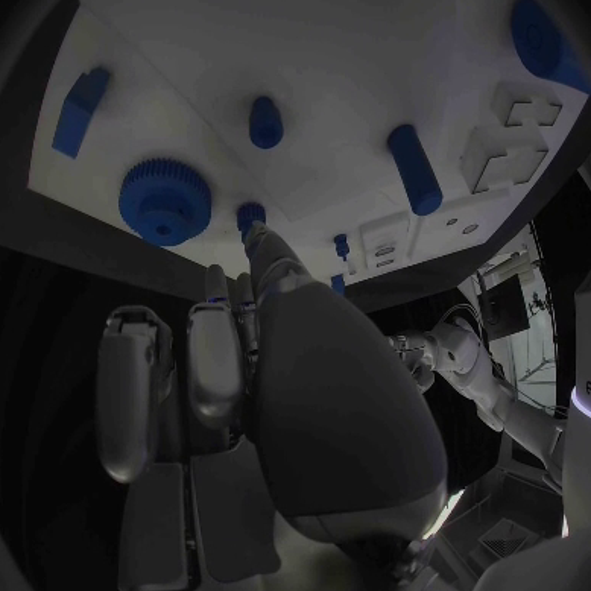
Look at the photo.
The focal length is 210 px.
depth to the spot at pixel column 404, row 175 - 3 inches
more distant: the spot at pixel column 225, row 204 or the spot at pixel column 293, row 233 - the spot at pixel column 293, row 233
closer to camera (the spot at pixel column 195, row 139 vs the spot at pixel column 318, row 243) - the spot at pixel column 195, row 139
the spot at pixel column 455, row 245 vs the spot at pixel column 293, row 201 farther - the spot at pixel column 455, row 245
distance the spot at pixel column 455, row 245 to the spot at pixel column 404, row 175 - 10 inches
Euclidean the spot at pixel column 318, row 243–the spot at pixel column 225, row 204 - 4 inches
